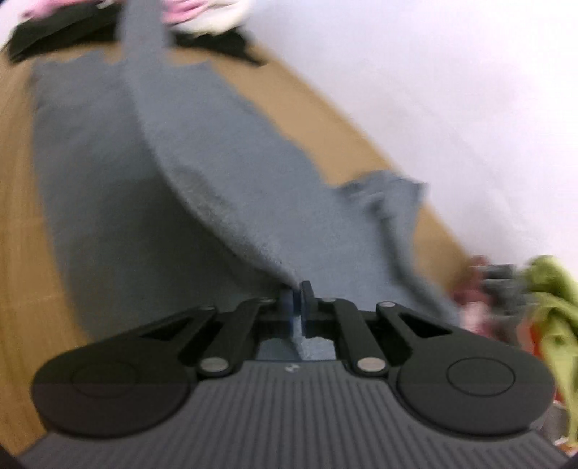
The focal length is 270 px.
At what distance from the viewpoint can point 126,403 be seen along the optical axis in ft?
0.140

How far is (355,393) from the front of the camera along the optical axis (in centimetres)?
5.2

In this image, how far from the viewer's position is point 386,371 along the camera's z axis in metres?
0.059

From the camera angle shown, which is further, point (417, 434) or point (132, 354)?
point (132, 354)

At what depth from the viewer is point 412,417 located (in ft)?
0.141

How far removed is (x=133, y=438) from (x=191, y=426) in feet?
0.042

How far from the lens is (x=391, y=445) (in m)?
0.037

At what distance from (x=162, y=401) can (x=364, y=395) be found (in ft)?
0.145

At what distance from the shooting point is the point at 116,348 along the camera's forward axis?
0.198 feet

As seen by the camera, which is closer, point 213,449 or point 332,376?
point 213,449

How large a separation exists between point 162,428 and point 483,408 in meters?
0.067

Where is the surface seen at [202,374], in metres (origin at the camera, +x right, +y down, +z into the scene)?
(-0.022, 0.031, 0.057)

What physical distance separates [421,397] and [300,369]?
0.098ft

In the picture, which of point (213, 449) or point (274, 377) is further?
point (274, 377)

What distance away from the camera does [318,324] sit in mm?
100

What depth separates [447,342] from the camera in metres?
0.065

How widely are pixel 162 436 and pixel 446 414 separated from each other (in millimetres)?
57

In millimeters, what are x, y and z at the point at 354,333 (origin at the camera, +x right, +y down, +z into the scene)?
(18, 26, 78)

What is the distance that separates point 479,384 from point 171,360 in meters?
0.078

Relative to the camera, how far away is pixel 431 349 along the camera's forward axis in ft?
0.208

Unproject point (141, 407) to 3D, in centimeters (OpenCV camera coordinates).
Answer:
(-3.3, 3.4, 4.3)
